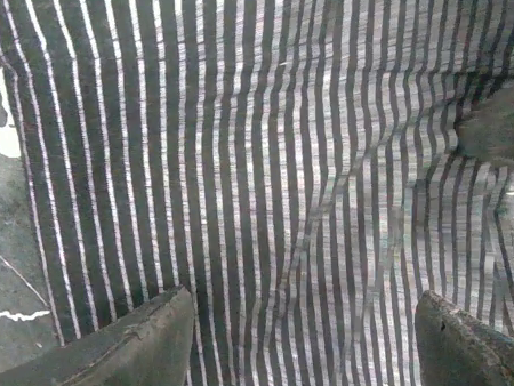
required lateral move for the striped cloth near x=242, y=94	left
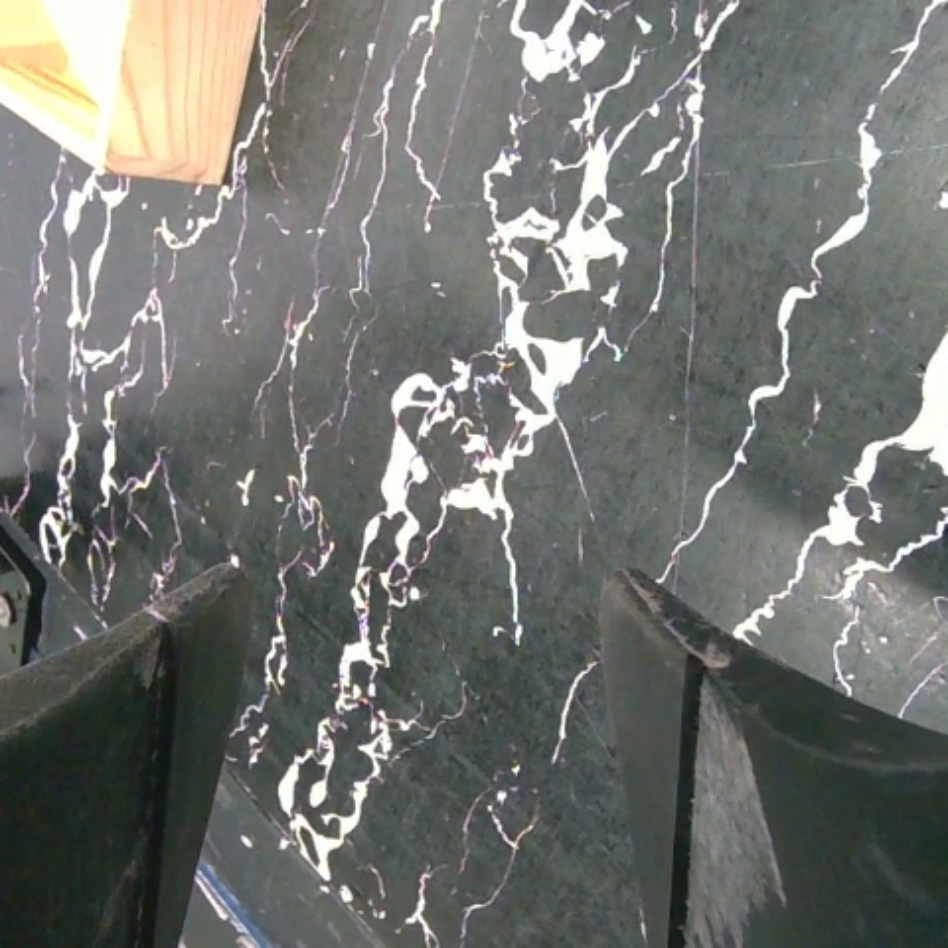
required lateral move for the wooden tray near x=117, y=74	left
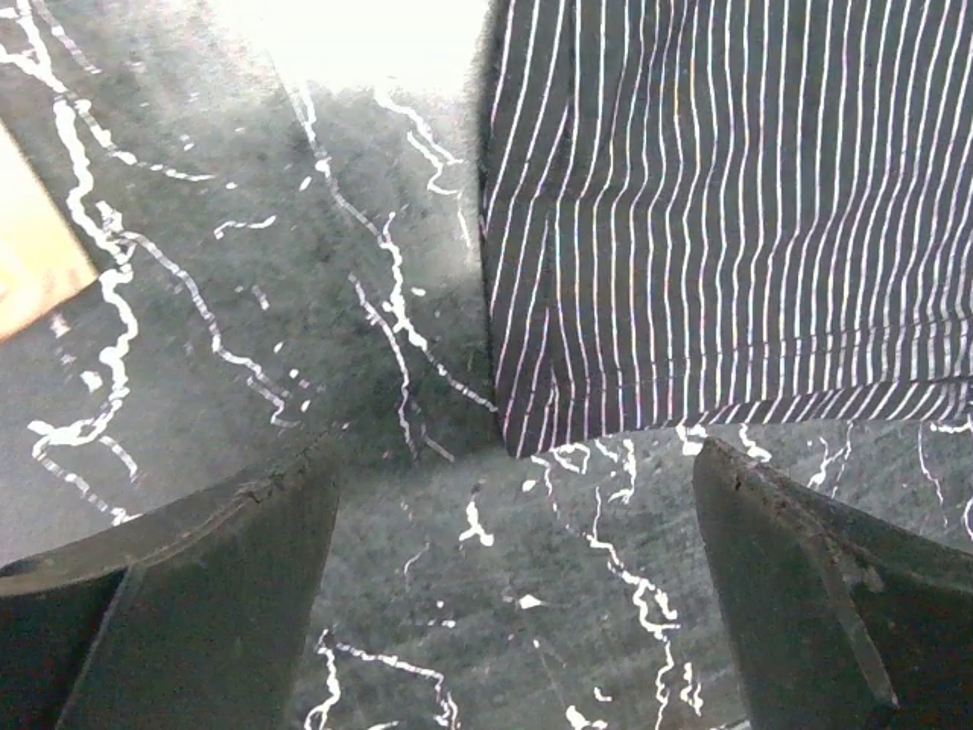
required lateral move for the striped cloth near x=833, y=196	right
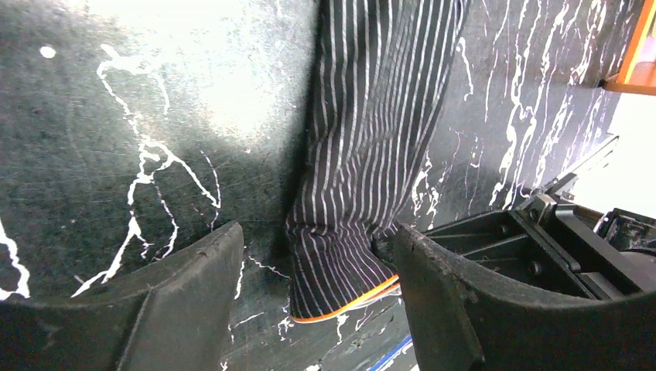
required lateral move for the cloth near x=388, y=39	right
